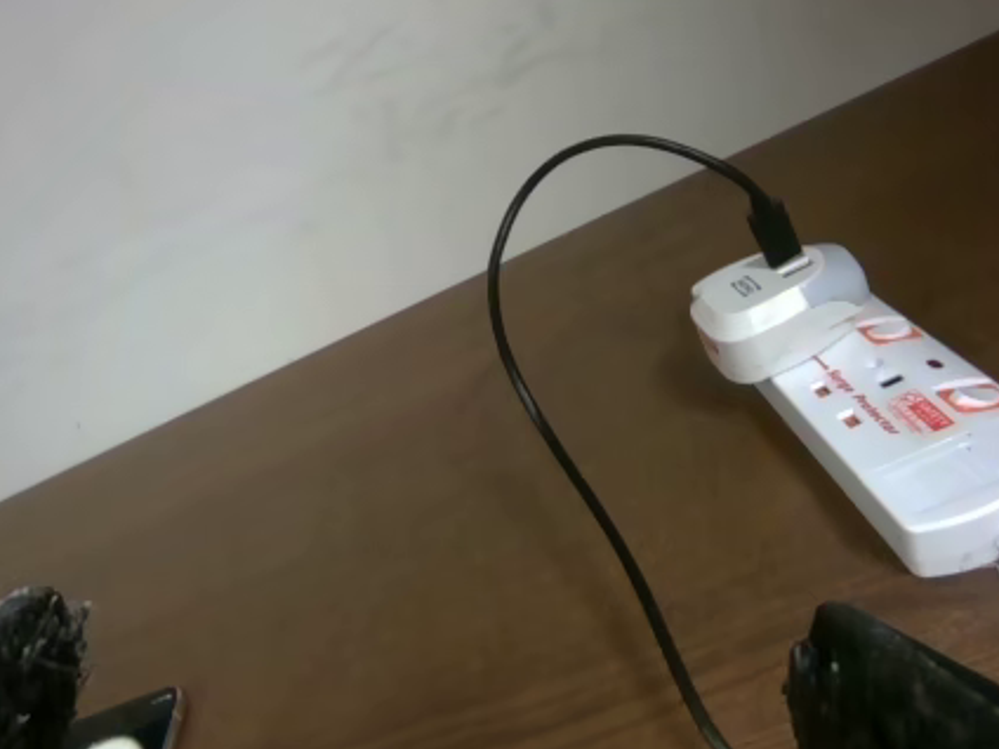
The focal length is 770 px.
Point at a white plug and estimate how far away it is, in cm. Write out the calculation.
Pixel: (771, 312)
Endpoints: (702, 341), (860, 273)
Size in pixels = sqrt((860 - 702)^2 + (341 - 273)^2) = 172 px
Physical size: about 6.9 cm
Depth = focal length * physical size / size in pixels = 770 * 6.9 / 172 = 30.9 cm
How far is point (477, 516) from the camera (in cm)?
38.3
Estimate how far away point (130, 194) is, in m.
0.575
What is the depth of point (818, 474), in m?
0.311
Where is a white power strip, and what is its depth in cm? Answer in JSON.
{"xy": [950, 460], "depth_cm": 25.9}
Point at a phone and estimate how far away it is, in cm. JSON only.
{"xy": [123, 740], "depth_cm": 35.5}
